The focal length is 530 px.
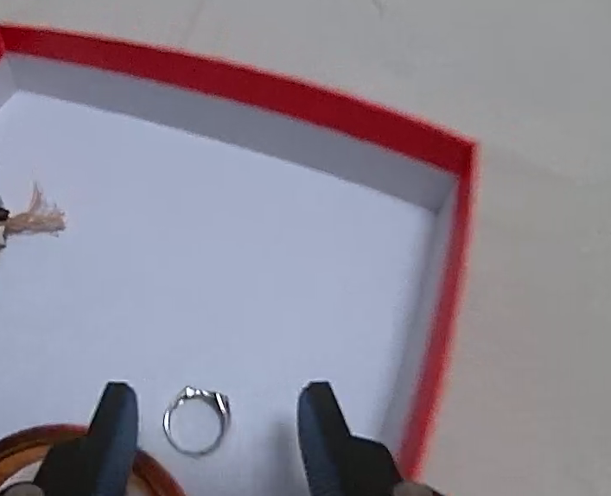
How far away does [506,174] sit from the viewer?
23.0 cm

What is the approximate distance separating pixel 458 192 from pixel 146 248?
10.9 centimetres

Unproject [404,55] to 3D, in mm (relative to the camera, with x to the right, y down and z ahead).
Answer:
(56, -103, 271)

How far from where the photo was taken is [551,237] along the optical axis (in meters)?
0.214

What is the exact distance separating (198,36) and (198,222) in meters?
0.124

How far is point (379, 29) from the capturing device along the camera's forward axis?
28.2 centimetres

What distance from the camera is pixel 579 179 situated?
239 mm

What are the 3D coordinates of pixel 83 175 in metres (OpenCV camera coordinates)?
(-0.085, -0.028, 0.191)

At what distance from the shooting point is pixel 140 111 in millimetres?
206

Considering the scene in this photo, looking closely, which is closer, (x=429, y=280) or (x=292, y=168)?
(x=429, y=280)

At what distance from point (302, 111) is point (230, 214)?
0.045 m

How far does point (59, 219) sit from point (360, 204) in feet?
0.366

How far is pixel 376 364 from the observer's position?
0.537ft

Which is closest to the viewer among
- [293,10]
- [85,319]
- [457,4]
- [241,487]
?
[241,487]

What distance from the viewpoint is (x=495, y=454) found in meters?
0.158

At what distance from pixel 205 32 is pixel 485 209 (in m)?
0.165

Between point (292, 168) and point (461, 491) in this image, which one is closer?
point (461, 491)

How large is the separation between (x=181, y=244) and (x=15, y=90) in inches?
4.71

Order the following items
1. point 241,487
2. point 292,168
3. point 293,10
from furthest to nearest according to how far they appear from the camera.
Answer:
point 293,10 → point 292,168 → point 241,487

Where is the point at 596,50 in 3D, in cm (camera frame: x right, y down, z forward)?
(21.7, -14.1, 32.6)

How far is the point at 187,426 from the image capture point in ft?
0.477

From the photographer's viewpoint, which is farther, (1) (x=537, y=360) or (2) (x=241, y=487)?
(1) (x=537, y=360)

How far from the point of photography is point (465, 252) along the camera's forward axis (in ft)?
0.477
